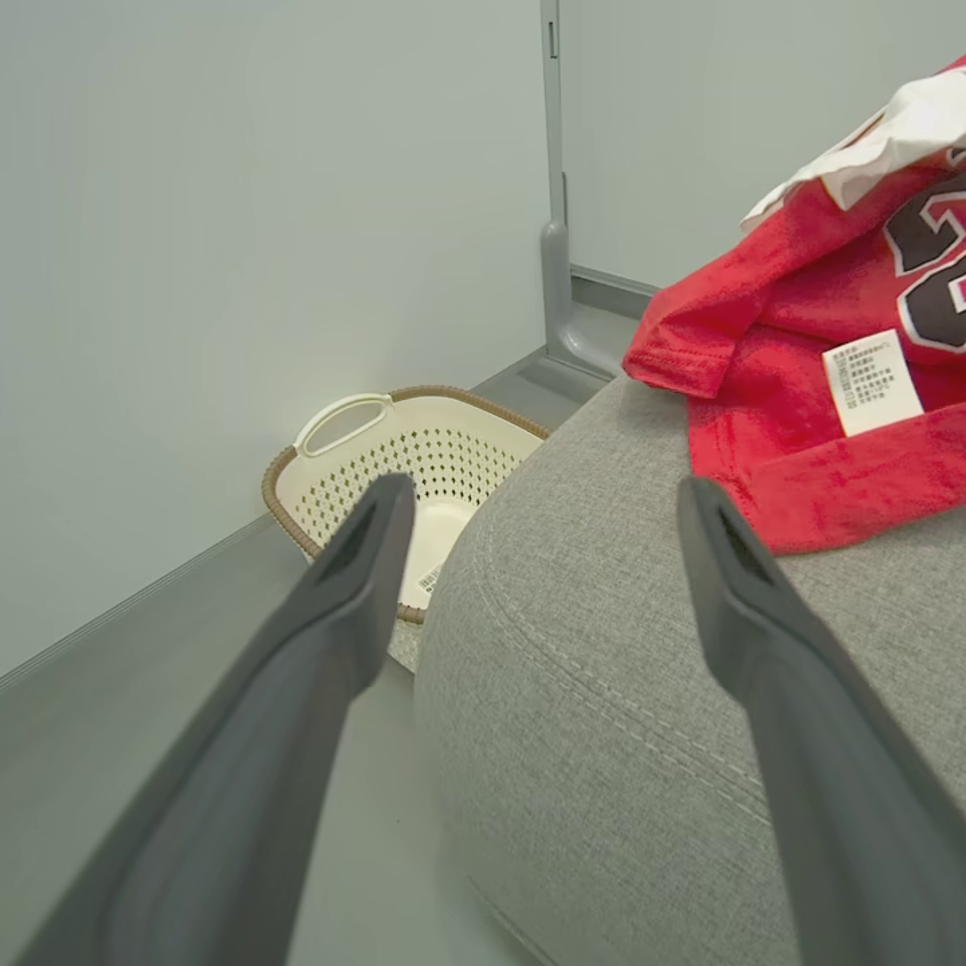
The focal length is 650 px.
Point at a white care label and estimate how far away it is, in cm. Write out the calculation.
Position in the image: (875, 393)
Opposite edges: (857, 341), (884, 424)
Size in the image = √((884 − 857)² + (424 − 341)²) = 87 px
Real size ≈ 3.0 cm
Depth = focal length × real size / size in the image = 650 × 3.0 / 87 = 22.4 cm
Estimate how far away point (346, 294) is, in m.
0.638
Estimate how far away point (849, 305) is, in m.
0.249
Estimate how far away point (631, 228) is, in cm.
104.3
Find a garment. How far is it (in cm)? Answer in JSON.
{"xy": [917, 239], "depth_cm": 24.4}
